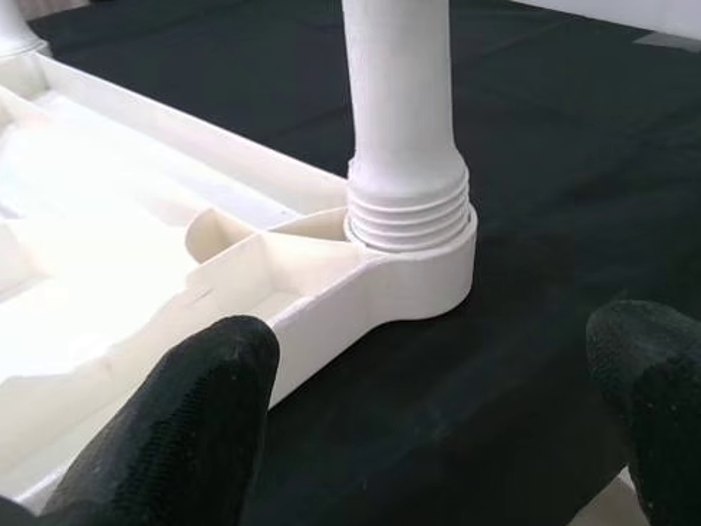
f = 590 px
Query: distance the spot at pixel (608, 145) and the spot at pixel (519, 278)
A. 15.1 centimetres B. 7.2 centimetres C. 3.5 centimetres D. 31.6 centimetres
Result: A
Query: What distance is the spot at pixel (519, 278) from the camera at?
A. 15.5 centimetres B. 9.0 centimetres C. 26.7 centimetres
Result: C
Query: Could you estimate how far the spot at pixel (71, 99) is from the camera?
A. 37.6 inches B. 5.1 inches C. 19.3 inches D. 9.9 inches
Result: C
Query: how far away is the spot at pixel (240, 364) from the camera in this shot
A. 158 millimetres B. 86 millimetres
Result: B
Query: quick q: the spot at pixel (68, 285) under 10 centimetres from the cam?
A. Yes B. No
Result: B
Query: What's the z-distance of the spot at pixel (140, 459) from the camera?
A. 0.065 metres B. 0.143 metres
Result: A
